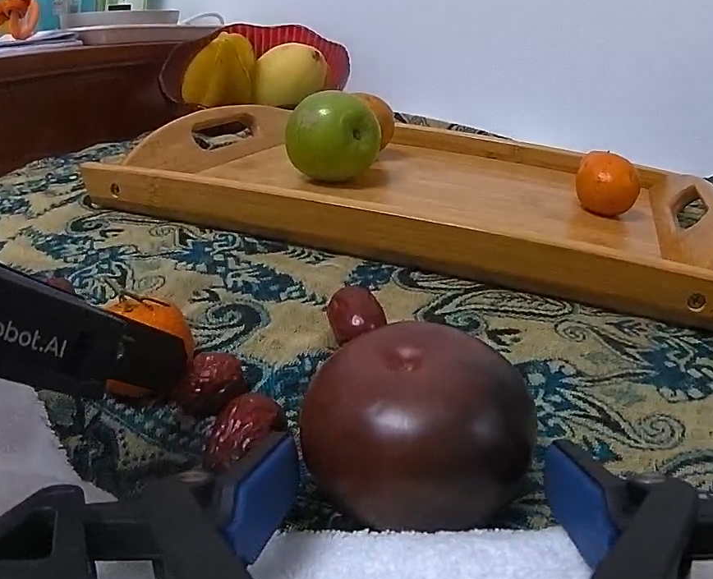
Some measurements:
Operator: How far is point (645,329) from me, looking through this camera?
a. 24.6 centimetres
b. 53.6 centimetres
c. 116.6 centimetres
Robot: a
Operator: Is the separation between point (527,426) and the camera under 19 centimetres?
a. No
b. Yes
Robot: b
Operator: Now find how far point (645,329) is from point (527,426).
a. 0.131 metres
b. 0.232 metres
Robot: a
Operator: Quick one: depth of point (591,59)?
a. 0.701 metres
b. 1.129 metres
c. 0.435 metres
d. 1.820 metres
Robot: a
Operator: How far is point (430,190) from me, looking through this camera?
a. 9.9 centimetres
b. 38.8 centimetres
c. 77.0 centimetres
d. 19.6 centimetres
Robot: b
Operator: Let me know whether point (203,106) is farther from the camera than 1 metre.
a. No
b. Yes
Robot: a
